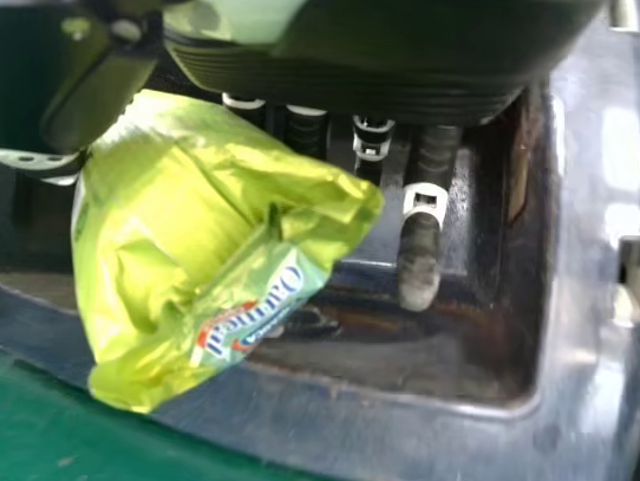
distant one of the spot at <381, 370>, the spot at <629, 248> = the spot at <381, 370>
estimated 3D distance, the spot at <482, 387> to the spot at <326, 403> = 0.053 meters
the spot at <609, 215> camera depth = 0.116 meters
